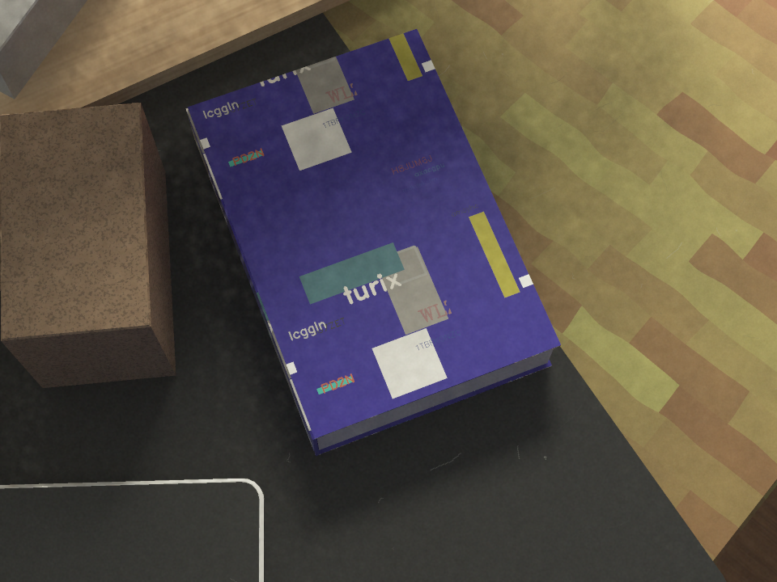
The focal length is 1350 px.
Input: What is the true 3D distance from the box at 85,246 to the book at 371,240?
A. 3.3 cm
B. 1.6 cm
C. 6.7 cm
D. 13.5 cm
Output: D.
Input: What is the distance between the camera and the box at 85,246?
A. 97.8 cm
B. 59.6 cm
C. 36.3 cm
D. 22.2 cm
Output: B.
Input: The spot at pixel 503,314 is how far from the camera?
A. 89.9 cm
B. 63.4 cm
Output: B.
